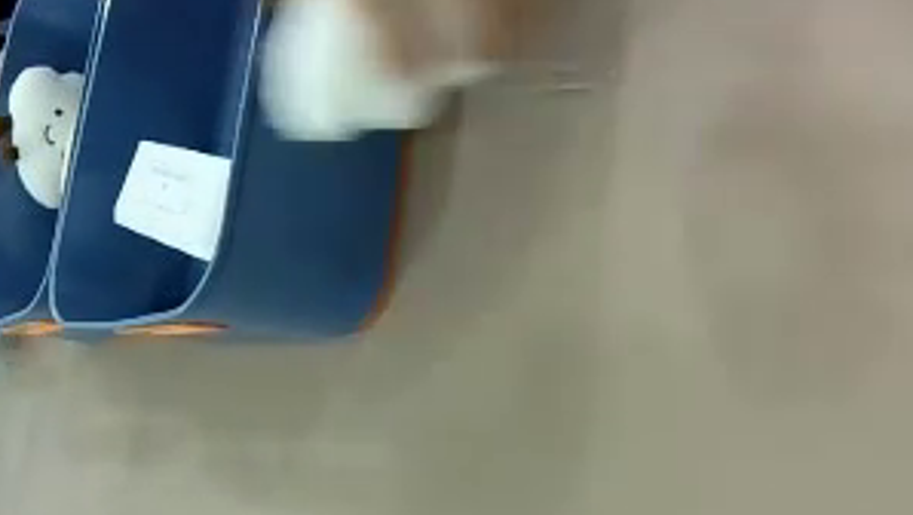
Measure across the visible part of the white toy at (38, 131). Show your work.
Actual size ≈ 8.5 cm
Edge pixels: (28, 187), (50, 70)
Size in the image = √((50 - 28)² + (187 - 70)²) = 119 px
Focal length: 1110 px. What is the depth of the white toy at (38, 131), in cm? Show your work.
Depth = focal length × actual size / size in the image = 1110 × 8.5 / 119 = 79.3 cm
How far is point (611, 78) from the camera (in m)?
0.425
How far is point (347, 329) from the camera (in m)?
0.533
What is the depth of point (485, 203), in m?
0.476
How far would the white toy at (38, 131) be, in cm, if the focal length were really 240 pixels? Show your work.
Depth = focal length × actual size / size in the image = 240 × 8.5 / 119 = 17.1 cm
